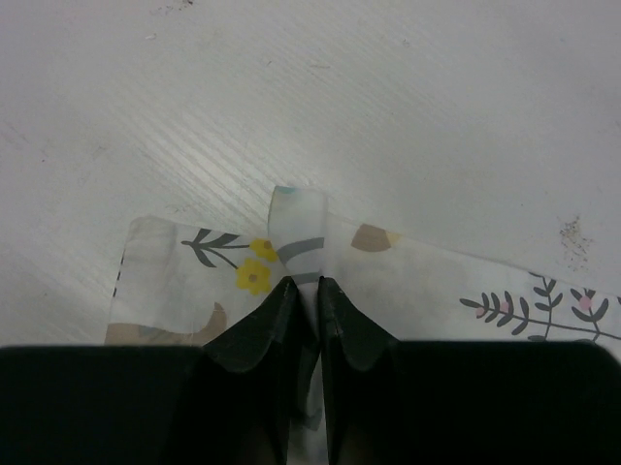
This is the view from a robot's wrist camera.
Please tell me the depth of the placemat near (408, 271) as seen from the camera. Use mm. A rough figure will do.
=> 155 millimetres
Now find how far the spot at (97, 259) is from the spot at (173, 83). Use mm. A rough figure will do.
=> 75 millimetres
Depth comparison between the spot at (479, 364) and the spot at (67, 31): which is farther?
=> the spot at (67, 31)
